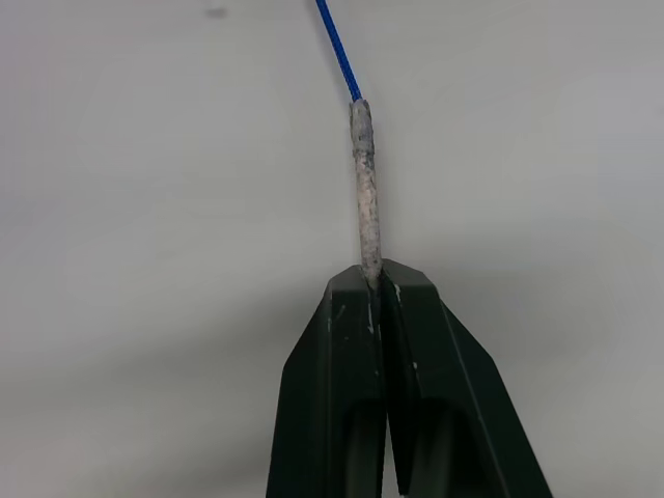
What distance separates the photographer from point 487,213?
107 mm

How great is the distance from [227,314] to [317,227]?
3.1cm

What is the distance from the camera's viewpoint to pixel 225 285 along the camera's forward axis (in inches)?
3.99

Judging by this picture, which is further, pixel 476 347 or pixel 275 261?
pixel 275 261

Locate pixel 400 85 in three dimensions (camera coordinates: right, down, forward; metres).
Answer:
(0.019, -0.044, 0.110)

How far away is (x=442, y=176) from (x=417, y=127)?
15 millimetres

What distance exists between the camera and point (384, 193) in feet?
0.335

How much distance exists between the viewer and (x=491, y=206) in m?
0.107

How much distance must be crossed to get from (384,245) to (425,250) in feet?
0.035

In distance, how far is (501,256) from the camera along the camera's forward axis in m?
0.105

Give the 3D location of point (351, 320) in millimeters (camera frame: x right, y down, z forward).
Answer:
(3, 12, 69)

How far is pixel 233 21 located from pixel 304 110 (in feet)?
0.116

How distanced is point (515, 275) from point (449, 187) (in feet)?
0.093

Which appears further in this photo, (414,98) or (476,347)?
(414,98)

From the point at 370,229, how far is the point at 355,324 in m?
0.034

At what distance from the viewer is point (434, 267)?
100 millimetres

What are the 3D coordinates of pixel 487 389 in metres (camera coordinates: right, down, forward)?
(0.024, 0.022, 0.062)

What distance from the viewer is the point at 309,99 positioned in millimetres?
107

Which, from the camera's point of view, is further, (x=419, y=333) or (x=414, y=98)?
(x=414, y=98)

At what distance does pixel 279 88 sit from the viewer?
0.353ft

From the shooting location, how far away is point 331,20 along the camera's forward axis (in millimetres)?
112
